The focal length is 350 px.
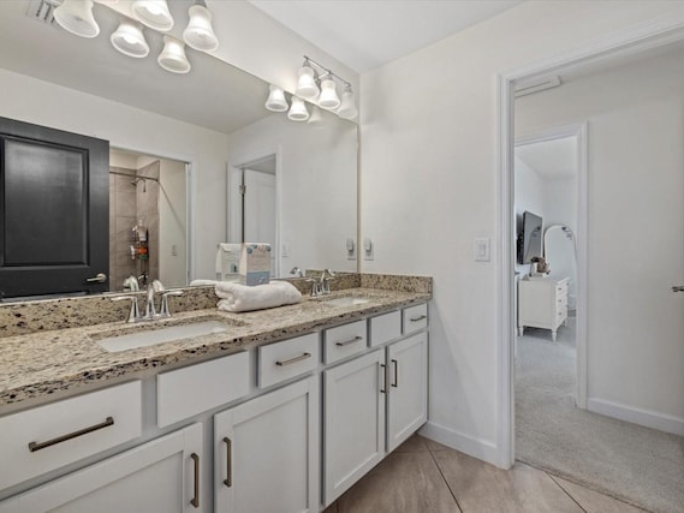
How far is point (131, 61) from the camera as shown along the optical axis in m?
1.38

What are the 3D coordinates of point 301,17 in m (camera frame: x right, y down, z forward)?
(-0.21, -1.24, 1.82)

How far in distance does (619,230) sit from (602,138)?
63 centimetres

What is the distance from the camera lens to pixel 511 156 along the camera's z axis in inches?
70.4

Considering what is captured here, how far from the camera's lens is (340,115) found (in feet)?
7.22

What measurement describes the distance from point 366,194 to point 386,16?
98 centimetres

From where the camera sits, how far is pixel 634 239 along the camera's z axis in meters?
2.23

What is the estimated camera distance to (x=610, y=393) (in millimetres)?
2287

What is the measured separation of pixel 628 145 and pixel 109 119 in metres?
2.89

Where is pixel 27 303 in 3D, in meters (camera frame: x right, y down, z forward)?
(-1.01, 0.15, 1.15)

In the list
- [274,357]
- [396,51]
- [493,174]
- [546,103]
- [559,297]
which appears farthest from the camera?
[559,297]

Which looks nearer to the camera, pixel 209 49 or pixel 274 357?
pixel 274 357

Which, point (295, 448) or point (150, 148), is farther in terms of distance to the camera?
point (150, 148)

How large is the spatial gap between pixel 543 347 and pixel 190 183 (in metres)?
3.86

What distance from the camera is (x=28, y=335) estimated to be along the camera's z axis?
1.12 meters

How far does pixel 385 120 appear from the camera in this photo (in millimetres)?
2229

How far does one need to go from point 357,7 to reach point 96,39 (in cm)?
117

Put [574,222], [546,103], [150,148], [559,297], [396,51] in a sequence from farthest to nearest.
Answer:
[574,222] → [559,297] → [546,103] → [396,51] → [150,148]

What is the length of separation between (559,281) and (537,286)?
316 mm

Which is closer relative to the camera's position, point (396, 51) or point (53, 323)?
point (53, 323)

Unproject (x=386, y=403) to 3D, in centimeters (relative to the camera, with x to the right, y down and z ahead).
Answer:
(21, 70, 168)

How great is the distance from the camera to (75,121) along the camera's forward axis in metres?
1.25

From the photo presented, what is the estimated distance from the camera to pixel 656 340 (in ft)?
7.03
